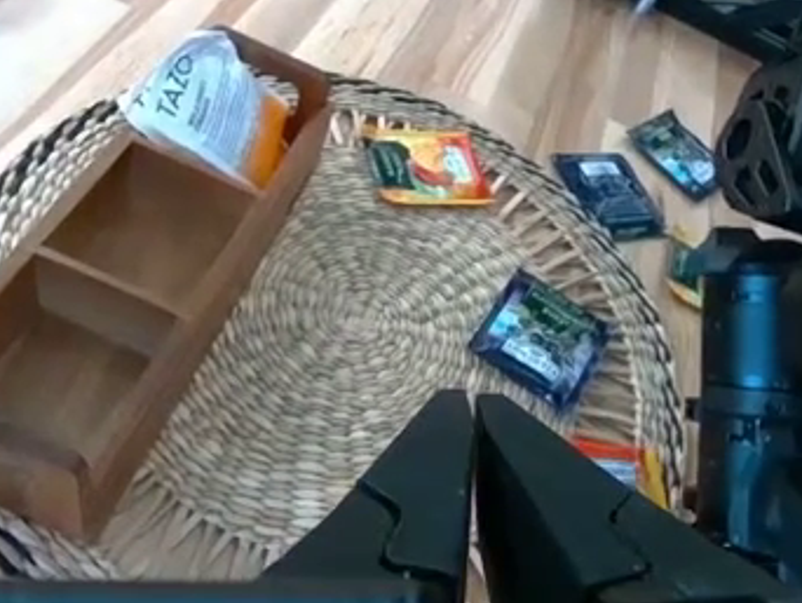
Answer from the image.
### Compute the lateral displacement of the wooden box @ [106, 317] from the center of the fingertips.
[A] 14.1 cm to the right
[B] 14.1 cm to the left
[B]

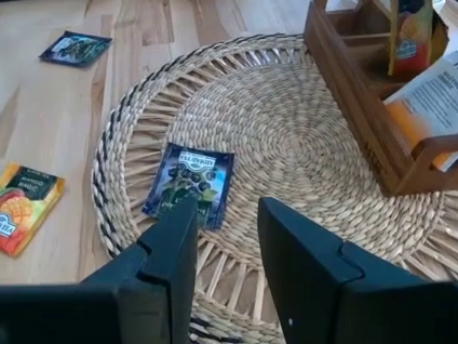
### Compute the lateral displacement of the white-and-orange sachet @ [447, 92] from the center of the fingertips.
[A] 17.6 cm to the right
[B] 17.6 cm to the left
[A]

